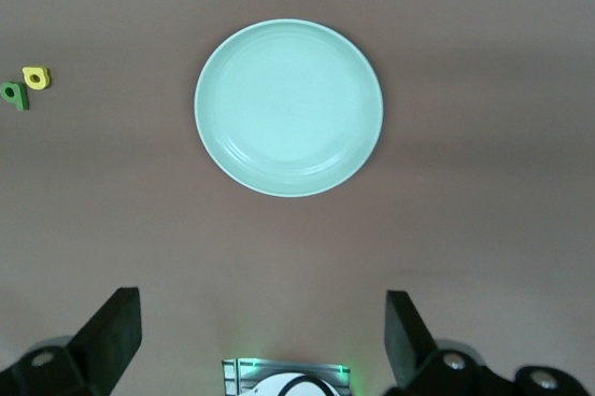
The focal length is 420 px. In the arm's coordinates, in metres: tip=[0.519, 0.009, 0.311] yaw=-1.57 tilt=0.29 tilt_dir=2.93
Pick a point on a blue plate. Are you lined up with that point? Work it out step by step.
Blue plate: at (287, 105)
Spot straight below the gripper: (299, 90)
Error right in the picture ≈ -0.012 m
Error up in the picture ≈ -0.018 m
Picture right, in the arm's axes = (cos(yaw), sin(yaw)) = (cos(-1.57), sin(-1.57)) = (0.001, -1.000)
Picture up, in the arm's axes = (-sin(yaw), cos(yaw)) = (1.000, 0.001)
Move = error right × picture right + error up × picture up = -0.012 × (0.001, -1.000) + (-0.018) × (1.000, 0.001) = (-0.018, 0.012) m
New position = tip + move = (0.519, 0.009) + (-0.018, 0.012) = (0.501, 0.021) m
Length of the move = √((-0.018)² + 0.012²) = 0.022 m
Lined up (within 0.02 m)? 0.022 ≥ 0.02, so no
